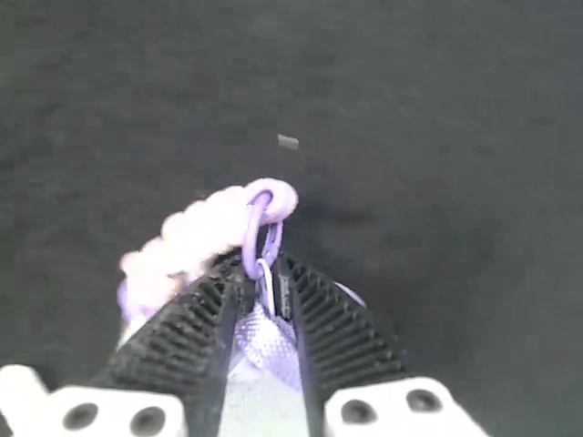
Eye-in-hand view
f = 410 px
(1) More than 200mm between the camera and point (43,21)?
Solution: no
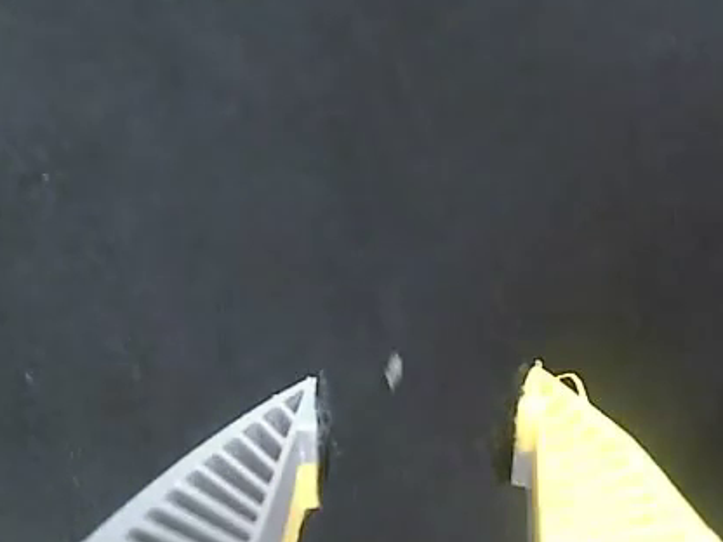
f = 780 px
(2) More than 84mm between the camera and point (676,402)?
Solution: yes
